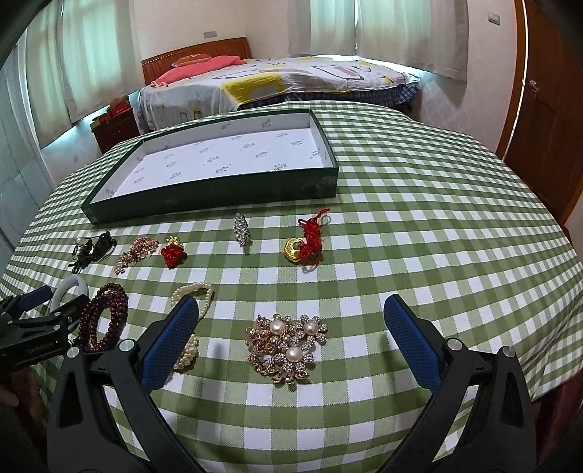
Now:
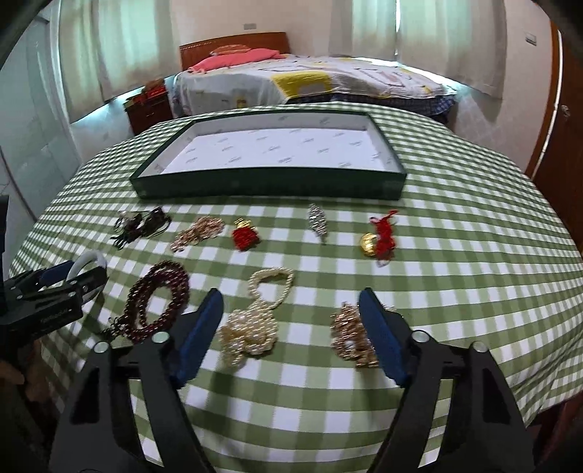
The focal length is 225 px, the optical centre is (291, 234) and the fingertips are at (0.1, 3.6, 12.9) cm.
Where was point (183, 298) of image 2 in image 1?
[120, 318]
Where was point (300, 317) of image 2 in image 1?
[219, 331]
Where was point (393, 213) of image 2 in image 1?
[324, 212]
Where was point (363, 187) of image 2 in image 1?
[293, 188]
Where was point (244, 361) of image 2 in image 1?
[171, 376]
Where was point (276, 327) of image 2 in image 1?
[195, 342]
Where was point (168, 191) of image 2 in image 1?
[114, 214]
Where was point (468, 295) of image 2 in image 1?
[416, 295]
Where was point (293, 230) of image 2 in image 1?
[218, 242]
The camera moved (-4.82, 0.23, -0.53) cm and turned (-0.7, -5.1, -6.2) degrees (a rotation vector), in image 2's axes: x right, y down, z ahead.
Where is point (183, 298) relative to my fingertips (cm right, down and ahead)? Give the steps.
In image 1: (120, 318)
Lens distortion: too large to triangulate
Estimated depth ≈ 14.7 cm
Right of the camera ≈ -8.0 cm
Down from the camera ≈ 4.7 cm
From the fingertips = (right, down, depth) - fingertips = (-8.0, 4.7, 14.7) - (0.1, 3.6, 12.9) = (-8.1, 1.1, 1.8) cm
Would the fingertips close on that exact spot? no
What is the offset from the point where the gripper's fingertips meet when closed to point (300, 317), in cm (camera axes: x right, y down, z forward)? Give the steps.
In image 1: (219, 331)
Lens distortion: too large to triangulate
Estimated depth ≈ 14.3 cm
Right of the camera ≈ 0.6 cm
Down from the camera ≈ 5.5 cm
From the fingertips = (right, down, depth) - fingertips = (0.6, 5.5, 14.3) - (0.1, 3.6, 12.9) = (0.5, 1.9, 1.4) cm
Would the fingertips close on that exact spot? no
